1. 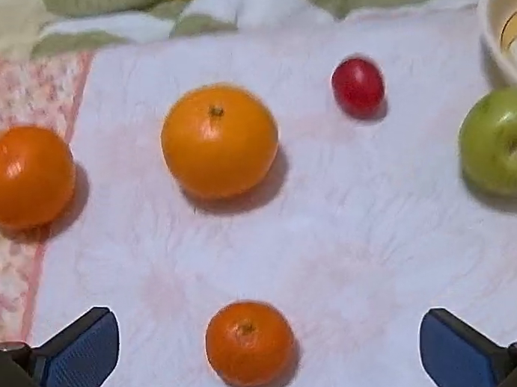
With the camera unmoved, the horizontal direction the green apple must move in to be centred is left.
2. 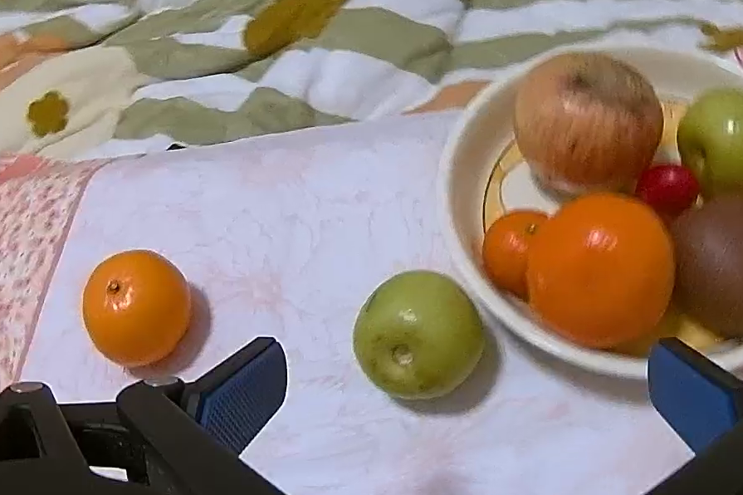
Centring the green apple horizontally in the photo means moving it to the left.
